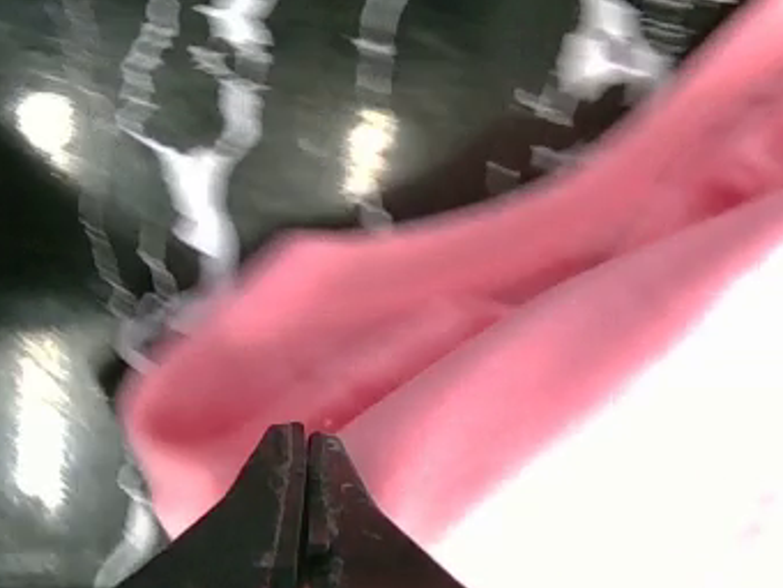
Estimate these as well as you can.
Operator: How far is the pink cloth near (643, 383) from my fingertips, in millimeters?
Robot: roughly 81 mm
